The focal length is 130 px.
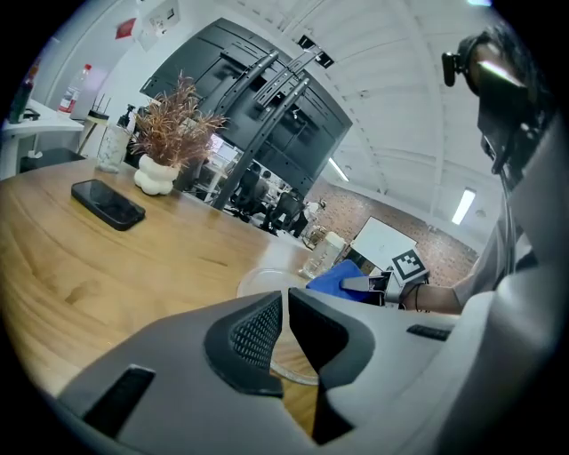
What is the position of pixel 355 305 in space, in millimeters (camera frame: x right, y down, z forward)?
(45, 51, 74)

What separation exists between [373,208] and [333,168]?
166.8cm

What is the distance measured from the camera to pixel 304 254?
62.0 cm

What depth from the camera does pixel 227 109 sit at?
1.424ft

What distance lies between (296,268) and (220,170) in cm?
205.0

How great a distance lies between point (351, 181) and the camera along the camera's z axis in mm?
4076

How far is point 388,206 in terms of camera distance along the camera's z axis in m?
3.135

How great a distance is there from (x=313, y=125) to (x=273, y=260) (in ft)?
2.617

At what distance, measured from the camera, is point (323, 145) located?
2.540ft

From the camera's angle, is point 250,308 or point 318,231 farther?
point 318,231

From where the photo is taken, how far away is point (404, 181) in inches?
96.86

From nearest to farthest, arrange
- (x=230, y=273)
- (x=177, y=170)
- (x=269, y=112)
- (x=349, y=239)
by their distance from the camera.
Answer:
(x=230, y=273) < (x=177, y=170) < (x=269, y=112) < (x=349, y=239)

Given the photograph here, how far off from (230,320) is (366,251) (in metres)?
3.180

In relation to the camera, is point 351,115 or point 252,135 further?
point 351,115

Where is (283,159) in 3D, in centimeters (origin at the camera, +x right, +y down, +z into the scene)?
(-1.4, -37.4, 70.0)

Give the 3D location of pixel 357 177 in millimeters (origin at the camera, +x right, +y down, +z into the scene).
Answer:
(2205, -1513, 3684)

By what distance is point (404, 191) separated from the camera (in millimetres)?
2736

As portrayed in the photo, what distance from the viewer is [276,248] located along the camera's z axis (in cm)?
47.7

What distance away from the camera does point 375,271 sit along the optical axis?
2715 millimetres

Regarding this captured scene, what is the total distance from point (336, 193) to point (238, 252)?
442.1 centimetres

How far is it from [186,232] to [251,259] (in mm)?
157

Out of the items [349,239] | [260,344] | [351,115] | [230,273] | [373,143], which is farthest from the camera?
[349,239]

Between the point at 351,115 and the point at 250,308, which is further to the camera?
the point at 351,115
